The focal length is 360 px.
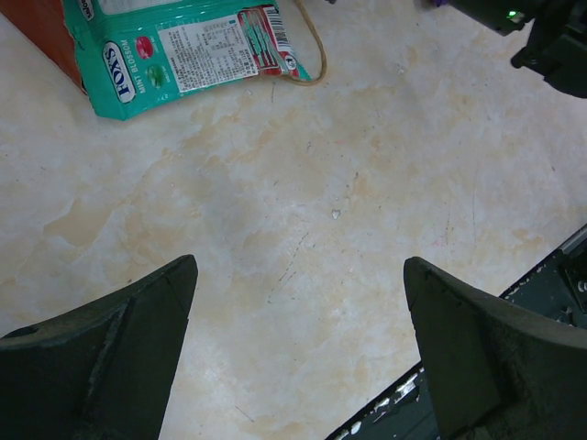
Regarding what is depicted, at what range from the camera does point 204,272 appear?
275 millimetres

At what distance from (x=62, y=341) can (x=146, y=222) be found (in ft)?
0.680

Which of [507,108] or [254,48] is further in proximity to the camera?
[507,108]

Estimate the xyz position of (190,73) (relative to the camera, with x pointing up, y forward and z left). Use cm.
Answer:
(10.6, 25.6, 7.8)

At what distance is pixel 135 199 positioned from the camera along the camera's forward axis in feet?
0.857

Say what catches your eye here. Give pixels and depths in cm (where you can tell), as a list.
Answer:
- cord handle [324,60]
- table [385,183]: 34.6 cm
- teal packet [183,50]: 25.7 cm

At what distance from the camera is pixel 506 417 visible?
7.6 cm

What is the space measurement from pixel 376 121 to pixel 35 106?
27.8cm

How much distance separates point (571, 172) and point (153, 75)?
0.502m

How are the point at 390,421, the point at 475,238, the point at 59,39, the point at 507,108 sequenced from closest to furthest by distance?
1. the point at 59,39
2. the point at 390,421
3. the point at 475,238
4. the point at 507,108

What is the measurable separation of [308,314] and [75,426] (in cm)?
23.9

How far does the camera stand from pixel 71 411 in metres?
0.070

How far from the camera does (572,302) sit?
42.3cm

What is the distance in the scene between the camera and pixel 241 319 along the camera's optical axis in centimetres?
28.2

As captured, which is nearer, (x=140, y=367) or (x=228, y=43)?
(x=140, y=367)

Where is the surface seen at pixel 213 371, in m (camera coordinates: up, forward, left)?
(-0.115, 0.270, 0.064)

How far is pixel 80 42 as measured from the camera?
24.2 cm

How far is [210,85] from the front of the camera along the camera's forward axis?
260mm
